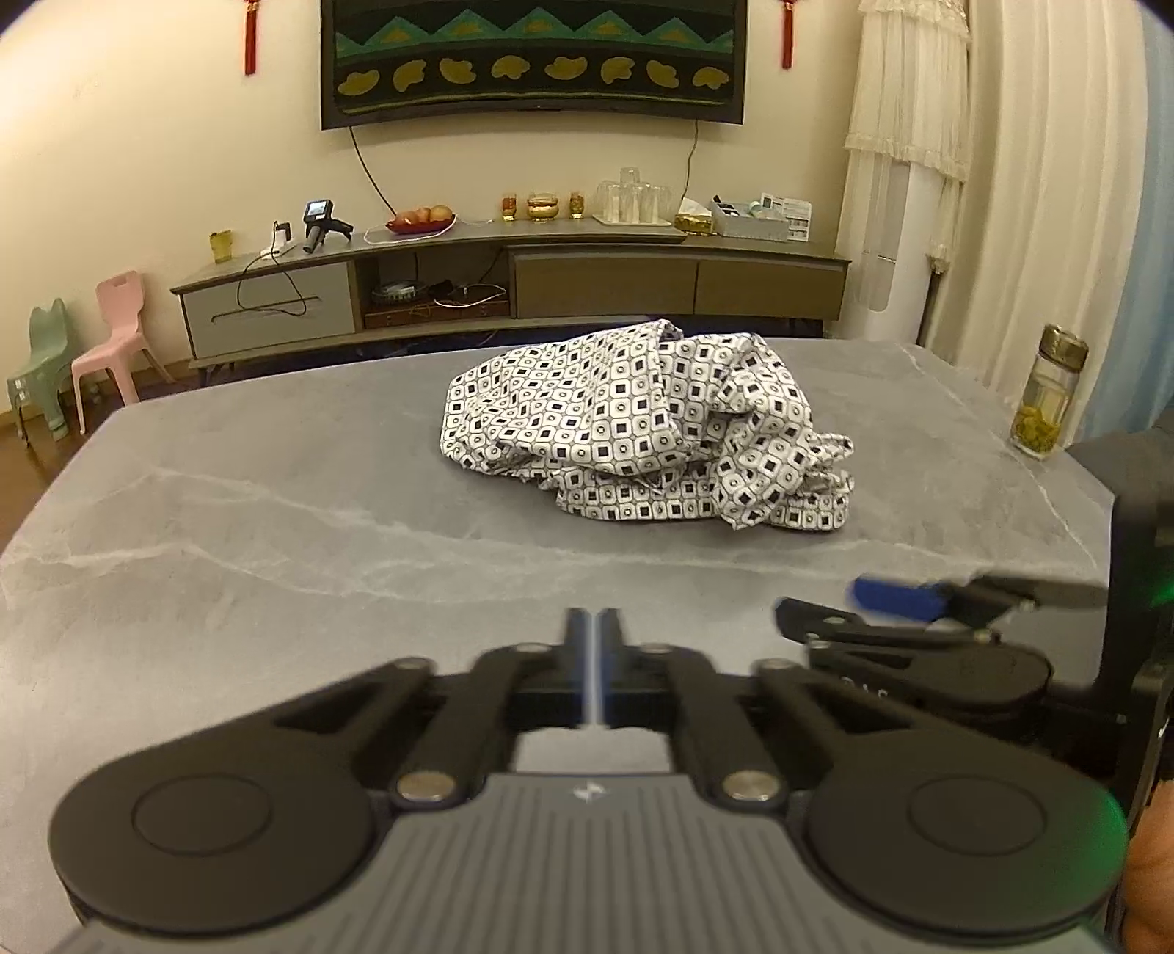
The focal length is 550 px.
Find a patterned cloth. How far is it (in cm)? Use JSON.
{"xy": [642, 422], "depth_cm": 33.7}
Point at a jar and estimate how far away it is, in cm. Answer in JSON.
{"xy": [1049, 389], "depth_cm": 45.9}
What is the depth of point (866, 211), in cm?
157.2
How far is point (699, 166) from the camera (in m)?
1.703
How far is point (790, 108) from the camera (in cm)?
156.8
